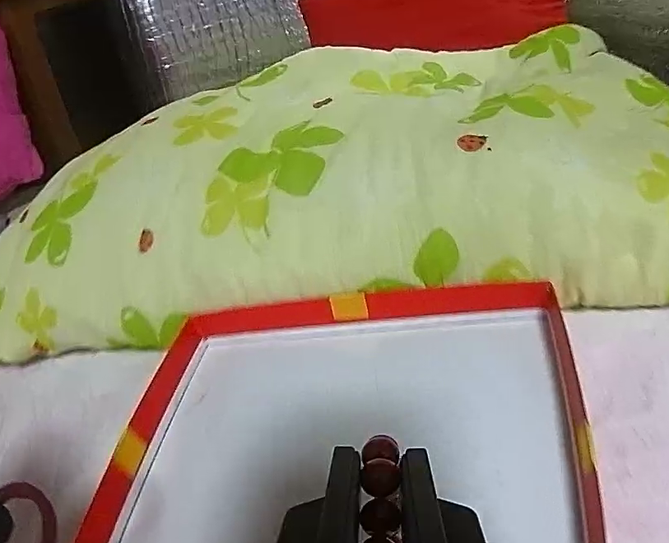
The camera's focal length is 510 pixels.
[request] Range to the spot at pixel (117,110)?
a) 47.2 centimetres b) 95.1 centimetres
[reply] b
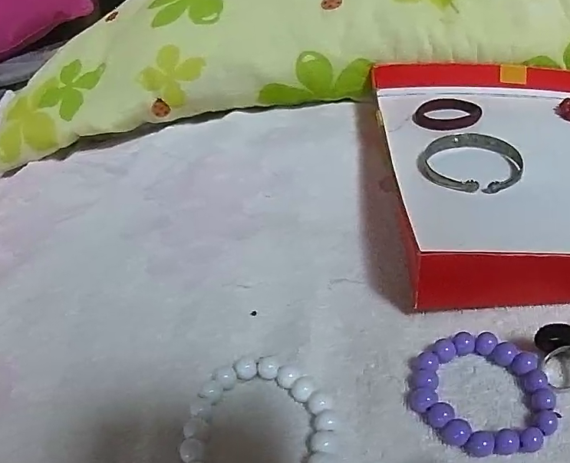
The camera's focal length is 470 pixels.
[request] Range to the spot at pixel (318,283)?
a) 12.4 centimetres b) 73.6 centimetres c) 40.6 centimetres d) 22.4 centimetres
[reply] d
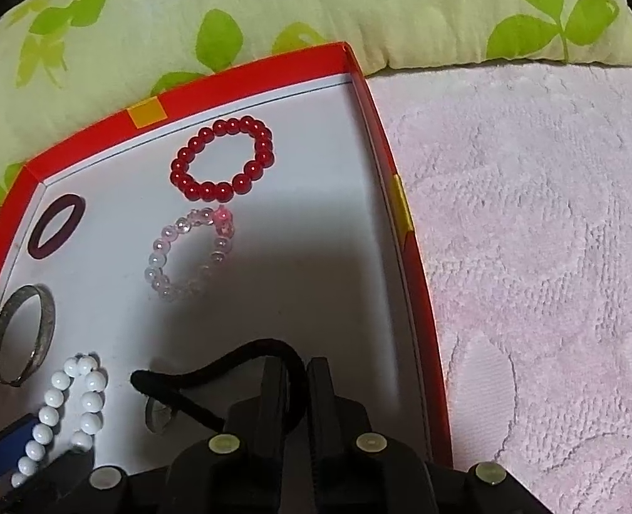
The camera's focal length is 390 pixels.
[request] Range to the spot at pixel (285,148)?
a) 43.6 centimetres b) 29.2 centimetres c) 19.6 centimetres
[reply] c
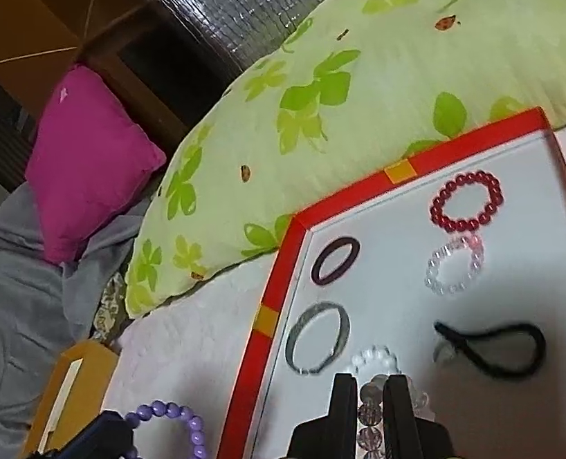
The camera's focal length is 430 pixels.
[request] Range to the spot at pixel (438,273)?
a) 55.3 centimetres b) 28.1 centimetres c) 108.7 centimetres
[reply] b
